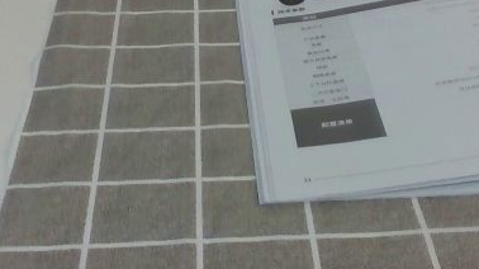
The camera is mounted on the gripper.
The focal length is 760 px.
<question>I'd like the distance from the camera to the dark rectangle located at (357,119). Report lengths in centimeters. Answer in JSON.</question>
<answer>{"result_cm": 39.0}</answer>
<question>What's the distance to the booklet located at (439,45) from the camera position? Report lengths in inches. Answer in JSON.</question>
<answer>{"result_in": 17.1}</answer>
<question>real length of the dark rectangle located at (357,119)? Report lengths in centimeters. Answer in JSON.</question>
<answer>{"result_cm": 4.4}</answer>
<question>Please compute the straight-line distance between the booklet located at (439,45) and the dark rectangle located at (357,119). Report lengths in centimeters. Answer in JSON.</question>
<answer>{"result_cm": 8.2}</answer>
